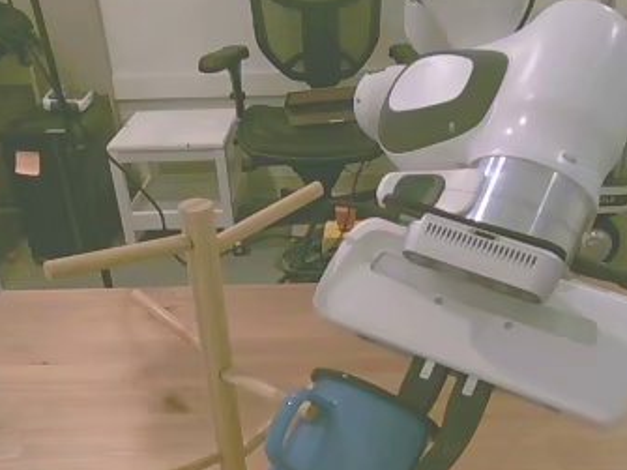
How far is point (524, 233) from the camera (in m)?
0.425
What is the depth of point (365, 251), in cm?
47.2
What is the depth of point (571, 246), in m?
0.437
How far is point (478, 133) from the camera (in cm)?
47.4
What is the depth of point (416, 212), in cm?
45.6
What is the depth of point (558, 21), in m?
0.465
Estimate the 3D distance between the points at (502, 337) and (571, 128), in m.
0.132
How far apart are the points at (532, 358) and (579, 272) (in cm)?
6.6
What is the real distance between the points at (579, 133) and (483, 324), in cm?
12.7
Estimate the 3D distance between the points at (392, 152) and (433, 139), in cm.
4.1
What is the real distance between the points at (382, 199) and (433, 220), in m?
0.036
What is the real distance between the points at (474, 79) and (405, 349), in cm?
18.0
